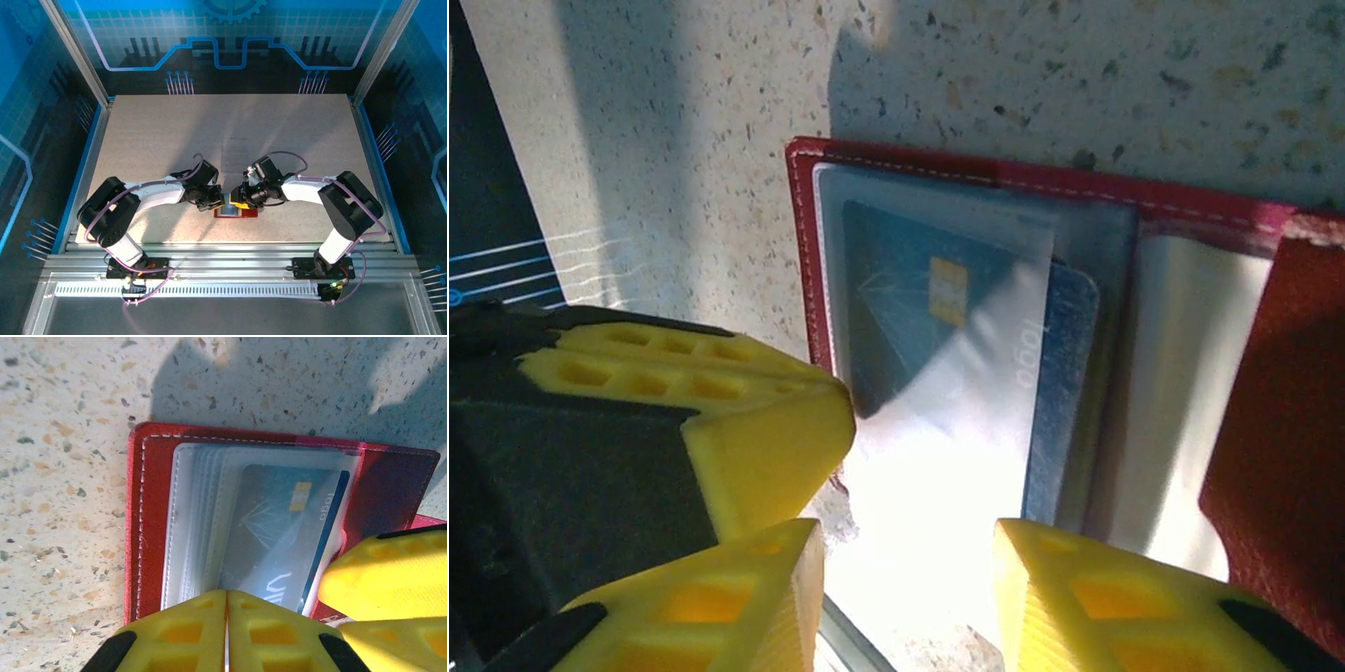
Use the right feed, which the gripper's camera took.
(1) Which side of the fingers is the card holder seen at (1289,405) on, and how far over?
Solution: 1.8 in to the right
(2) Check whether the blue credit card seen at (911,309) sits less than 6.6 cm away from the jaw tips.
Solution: Yes
